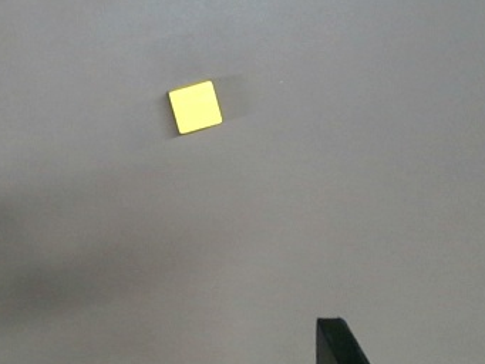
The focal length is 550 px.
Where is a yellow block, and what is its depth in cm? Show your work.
Position in the image: (195, 105)
Edges: (173, 113), (216, 101)
Size in pixels = √((216 - 173)² + (113 - 101)²) = 45 px
True size ≈ 5.0 cm
Depth = focal length · true size / size in pixels = 550 · 5.0 / 45 = 61.1 cm
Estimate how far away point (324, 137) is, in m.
0.678
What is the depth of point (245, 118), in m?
0.670
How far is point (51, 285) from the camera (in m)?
0.684
